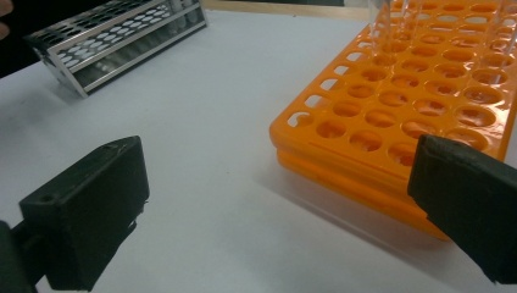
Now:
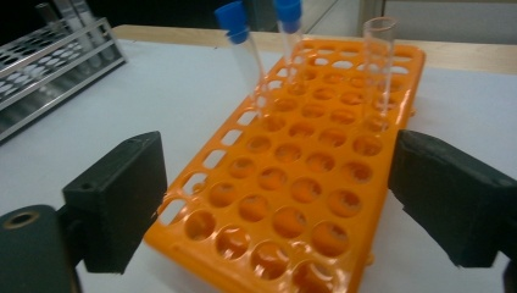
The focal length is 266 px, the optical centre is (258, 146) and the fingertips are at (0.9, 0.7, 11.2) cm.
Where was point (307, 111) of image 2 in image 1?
[418, 52]
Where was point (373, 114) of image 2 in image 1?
[492, 54]
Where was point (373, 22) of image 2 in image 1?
out of view
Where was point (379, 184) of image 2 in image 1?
[510, 104]
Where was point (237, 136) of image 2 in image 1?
[345, 71]
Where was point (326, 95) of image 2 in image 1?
[434, 41]
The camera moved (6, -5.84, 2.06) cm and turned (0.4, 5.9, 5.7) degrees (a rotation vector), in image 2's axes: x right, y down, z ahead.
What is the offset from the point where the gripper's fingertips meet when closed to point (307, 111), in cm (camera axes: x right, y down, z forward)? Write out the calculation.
In image 1: (418, 52)
Lens distortion: small
With the camera's turn undone = (418, 52) rotated by (-0.4, -5.9, -5.7) degrees = (373, 46)
Shift in x = 373 - 307 = 66 px
Pixels from centre = 373 - 258 = 115 px
Depth = (focal length × move right - pixels from centre × move ahead) / shift = (266 × 6 - 115 × 2.06) / 66 = (1596 - 236.9) / 66 = 1359.1 / 66 = 20.6 cm
Right of the camera = (x - centre x) × depth / focal length = (307 - 258) × 20.6 / 266 = 3.8 cm
Down from the camera = (y - centre y) × depth / focal length = (111 - 146) × 20.6 / 266 = -2.7 cm
From the fingertips = (right, down, depth) - fingertips = (3.8, -2.7, 20.6) - (0.9, 0.7, 11.2) = (2.9, -3.4, 9.4) cm
Would the fingertips close on that exact spot? no
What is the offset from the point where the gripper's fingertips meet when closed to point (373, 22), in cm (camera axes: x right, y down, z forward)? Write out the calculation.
In image 1: out of view, so can't triangulate
Depth ≈ 13.8 cm
Right of the camera = (x - centre x) × depth / focal length = (373 - 258) × 13.8 / 266 = 6.0 cm
Down from the camera = (y - centre y) × depth / focal length = (22 - 146) × 13.8 / 266 = -6.4 cm
From the fingertips = (right, down, depth) - fingertips = (6.0, -6.4, 13.8) - (0.9, 0.7, 11.2) = (5.1, -7.1, 2.6) cm
Would the fingertips close on that exact spot? no
